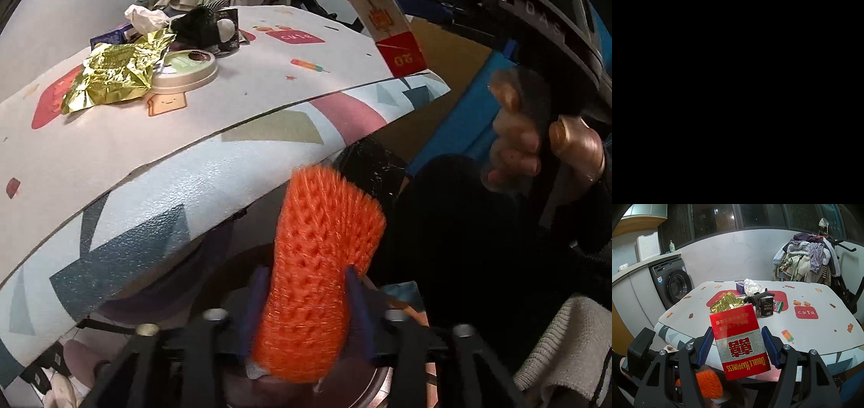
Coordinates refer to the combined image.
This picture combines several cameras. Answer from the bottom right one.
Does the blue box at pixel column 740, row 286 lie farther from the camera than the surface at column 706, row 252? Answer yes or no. no
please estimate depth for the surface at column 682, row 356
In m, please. about 0.061 meters
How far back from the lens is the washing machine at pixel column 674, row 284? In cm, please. about 110.2 centimeters
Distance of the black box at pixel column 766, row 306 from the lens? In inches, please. about 12.2 inches
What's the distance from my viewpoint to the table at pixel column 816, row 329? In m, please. about 0.221 meters
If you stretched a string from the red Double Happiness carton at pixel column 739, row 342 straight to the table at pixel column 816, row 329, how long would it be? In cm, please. about 27.2 centimeters
